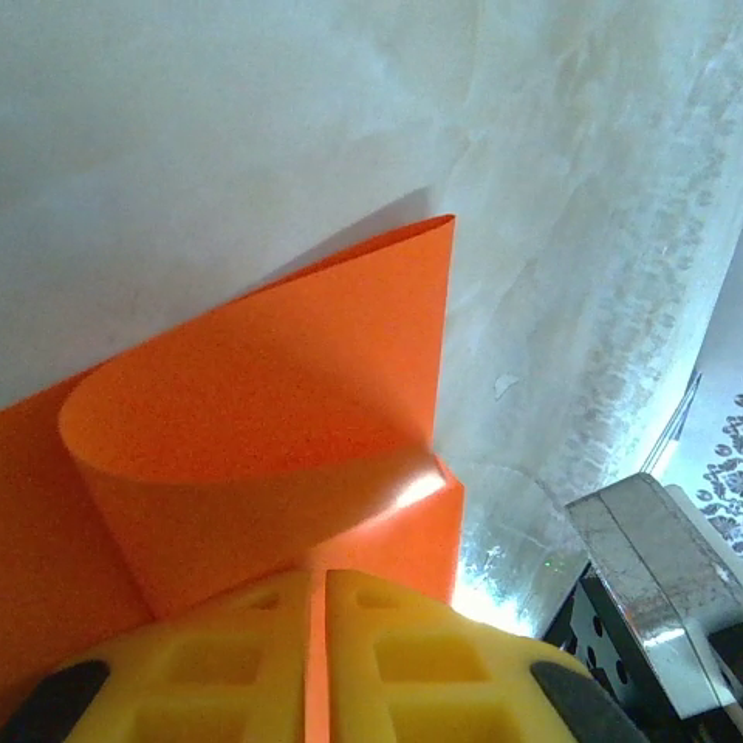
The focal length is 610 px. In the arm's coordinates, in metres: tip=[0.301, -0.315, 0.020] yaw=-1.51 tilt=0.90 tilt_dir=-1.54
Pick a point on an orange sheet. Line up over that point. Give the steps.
Orange sheet: at (254, 441)
Going straight down, the gripper lands at: (288, 581)
Error right in the picture ≈ -0.007 m
Error up in the picture ≈ 0.030 m
Picture right, in the arm's axes = (cos(yaw), sin(yaw)) = (cos(-1.51), sin(-1.51)) = (0.061, -0.998)
Picture up, in the arm's axes = (-sin(yaw), cos(yaw)) = (0.998, 0.061)
Move = error right × picture right + error up × picture up = -0.007 × (0.061, -0.998) + 0.030 × (0.998, 0.061) = (0.030, 0.009) m
New position = tip + move = (0.301, -0.315) + (0.030, 0.009) = (0.331, -0.306) m
Length of the move = √(0.030² + 0.009²) = 0.031 m
Lined up already (within 0.02 m)? 0.031 ≥ 0.02, so no
